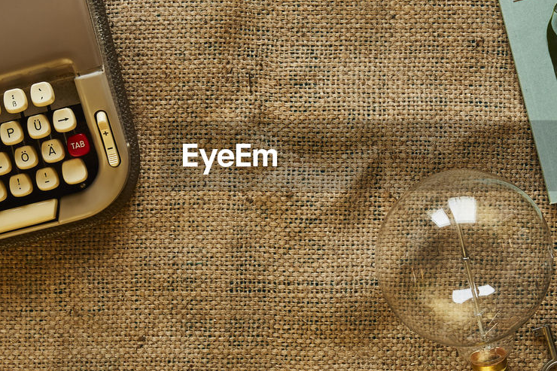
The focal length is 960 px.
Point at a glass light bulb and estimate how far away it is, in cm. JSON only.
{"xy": [465, 266], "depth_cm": 61.4}
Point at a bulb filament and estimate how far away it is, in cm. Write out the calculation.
Position in the image: (471, 280)
Edge pixels: (449, 205), (485, 339)
Size in the image = √((485 - 449)² + (339 - 205)²) = 139 px
Actual size ≈ 8.9 cm
Depth = focal length · actual size / size in the image = 960 · 8.9 / 139 = 61.5 cm
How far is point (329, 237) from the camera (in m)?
0.687
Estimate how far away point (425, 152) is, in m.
0.688
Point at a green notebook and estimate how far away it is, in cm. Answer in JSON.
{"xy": [547, 91], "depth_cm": 68.4}
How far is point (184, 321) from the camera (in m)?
0.686
